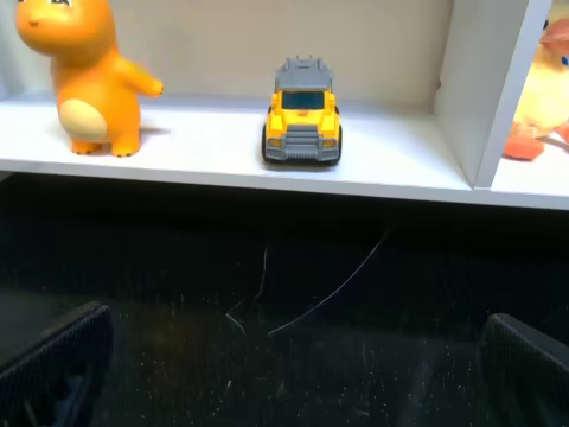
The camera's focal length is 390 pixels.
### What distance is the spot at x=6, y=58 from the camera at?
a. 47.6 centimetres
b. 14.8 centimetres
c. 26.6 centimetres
a.

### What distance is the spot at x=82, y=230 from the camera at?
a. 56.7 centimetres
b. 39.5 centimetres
b.

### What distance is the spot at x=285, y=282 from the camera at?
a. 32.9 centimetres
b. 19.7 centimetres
a.

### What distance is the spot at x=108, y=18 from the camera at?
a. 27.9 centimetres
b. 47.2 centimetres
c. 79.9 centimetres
a.

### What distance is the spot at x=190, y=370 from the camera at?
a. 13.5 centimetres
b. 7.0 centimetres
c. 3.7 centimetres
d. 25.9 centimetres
d.

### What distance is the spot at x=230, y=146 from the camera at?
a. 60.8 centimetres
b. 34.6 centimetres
b.

